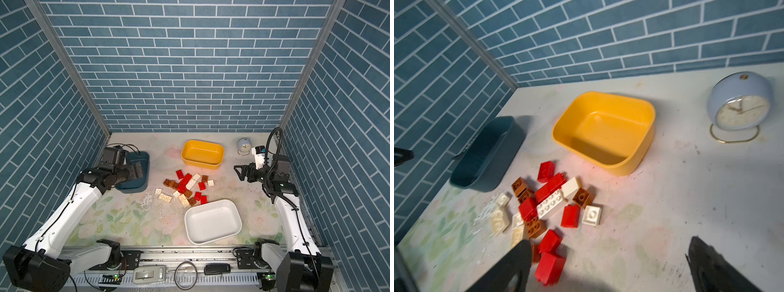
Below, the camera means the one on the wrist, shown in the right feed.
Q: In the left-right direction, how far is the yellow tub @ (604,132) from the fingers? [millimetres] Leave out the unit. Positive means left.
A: 2
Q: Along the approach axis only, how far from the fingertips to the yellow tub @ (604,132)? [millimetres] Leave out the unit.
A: 361
